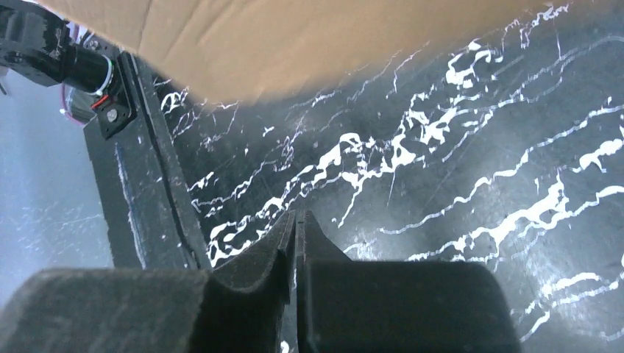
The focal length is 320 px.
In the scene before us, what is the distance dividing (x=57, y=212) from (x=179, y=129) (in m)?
0.279

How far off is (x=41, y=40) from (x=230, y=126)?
0.256 metres

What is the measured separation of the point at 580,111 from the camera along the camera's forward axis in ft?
0.778

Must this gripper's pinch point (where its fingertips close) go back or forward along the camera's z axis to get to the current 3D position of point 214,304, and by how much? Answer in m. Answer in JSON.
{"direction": "back", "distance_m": 0.106}

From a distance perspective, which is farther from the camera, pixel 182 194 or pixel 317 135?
pixel 182 194

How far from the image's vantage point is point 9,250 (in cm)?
55.2

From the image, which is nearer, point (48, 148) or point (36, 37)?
point (36, 37)

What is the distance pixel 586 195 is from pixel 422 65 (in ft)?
0.542

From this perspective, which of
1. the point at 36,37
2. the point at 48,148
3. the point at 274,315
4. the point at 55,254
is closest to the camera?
the point at 274,315

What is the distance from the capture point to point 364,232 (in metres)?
0.294

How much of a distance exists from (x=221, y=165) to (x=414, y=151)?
0.720 feet

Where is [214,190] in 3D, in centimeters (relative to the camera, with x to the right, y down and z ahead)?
(-11.6, 1.3, 37.8)

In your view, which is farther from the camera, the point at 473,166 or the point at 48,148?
the point at 48,148

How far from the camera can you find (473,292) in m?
0.032

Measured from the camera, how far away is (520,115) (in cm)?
25.4

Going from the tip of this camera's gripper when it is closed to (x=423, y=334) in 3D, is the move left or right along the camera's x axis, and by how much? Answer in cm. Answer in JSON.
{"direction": "right", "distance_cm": 1.8}

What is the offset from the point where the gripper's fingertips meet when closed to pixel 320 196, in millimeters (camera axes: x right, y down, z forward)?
(16, -1, 169)

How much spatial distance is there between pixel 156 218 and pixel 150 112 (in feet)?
0.496

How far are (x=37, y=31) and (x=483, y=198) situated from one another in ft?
1.720

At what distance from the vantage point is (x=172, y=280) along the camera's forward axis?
0.033 metres

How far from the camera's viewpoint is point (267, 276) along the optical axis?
0.241 feet

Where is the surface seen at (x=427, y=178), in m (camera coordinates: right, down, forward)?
(0.100, -0.001, 0.277)

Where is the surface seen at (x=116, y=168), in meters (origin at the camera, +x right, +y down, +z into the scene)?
(-0.286, -0.016, 0.461)

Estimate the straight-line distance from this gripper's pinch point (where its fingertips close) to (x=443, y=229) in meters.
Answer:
0.167

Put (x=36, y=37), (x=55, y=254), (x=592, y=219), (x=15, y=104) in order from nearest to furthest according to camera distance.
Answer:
(x=592, y=219) < (x=36, y=37) < (x=55, y=254) < (x=15, y=104)

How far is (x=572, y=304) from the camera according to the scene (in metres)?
0.223

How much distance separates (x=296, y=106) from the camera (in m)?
0.345
